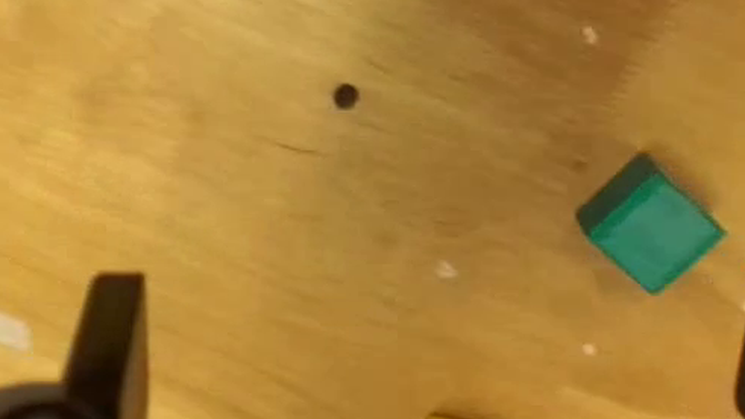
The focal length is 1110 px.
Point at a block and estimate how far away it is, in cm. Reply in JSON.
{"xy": [647, 225], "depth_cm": 37.4}
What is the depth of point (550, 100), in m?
0.388
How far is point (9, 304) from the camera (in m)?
0.437
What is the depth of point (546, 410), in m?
0.423
